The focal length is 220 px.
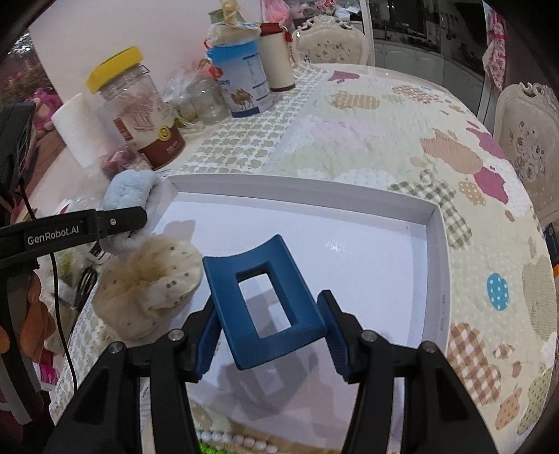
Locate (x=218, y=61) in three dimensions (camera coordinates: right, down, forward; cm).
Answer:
(-9.7, -33.6, 29.1)

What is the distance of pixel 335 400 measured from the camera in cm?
12.2

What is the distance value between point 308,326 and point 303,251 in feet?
0.360

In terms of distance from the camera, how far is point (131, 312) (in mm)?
165

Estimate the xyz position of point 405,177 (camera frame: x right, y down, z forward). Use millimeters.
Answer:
(169, -77, 220)

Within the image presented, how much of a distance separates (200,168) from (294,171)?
0.519ft

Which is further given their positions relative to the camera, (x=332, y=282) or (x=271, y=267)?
(x=332, y=282)

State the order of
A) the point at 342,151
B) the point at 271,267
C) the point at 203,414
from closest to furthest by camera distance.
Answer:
the point at 271,267
the point at 203,414
the point at 342,151

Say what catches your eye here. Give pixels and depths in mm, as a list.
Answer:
- white box (300,189): 215 mm
- patterned cloth (402,140): 260 mm
- blue scrunchie (131,189): 159 mm

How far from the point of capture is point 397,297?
6.01 inches

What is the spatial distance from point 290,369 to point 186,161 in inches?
14.30

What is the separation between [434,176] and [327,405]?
0.932ft

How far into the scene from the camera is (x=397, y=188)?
214 millimetres

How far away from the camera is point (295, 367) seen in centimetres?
14.3

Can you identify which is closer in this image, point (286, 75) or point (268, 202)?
point (268, 202)

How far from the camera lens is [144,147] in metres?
0.328

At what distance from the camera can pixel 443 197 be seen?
7.48 inches

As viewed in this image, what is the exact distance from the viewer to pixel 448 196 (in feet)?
0.618
